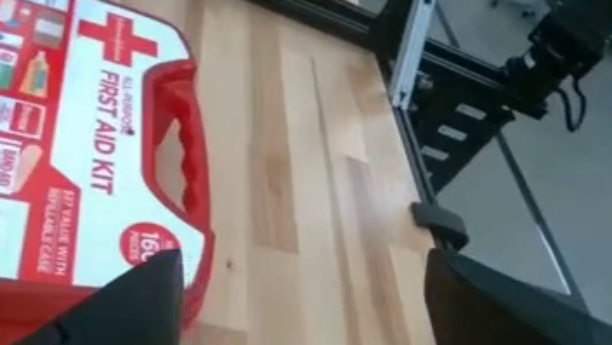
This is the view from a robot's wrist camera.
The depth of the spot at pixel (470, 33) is 346 cm.
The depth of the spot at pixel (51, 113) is 29 cm.
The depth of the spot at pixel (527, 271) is 211 cm.
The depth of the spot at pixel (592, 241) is 251 cm.
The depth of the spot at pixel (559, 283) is 217 cm.
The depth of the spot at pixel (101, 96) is 31 cm.
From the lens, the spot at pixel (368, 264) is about 46 cm away.
